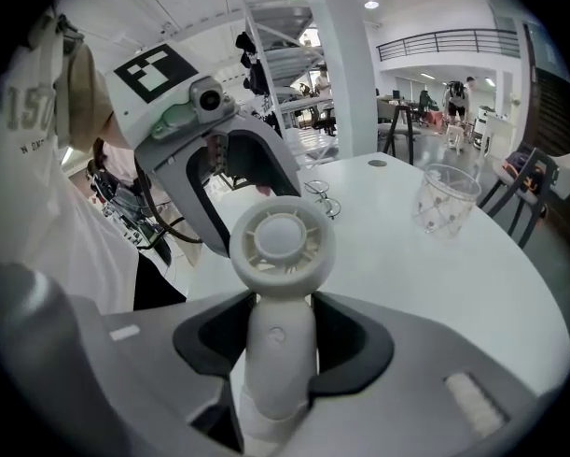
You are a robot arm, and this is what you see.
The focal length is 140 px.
* **the spot at pixel (325, 107) distance from viewpoint:** 181.6 cm
* **the small white hand-held fan seen at (281, 242) distance from viewpoint:** 9.1 cm
* **the spot at pixel (278, 127) distance from viewpoint:** 94.6 cm
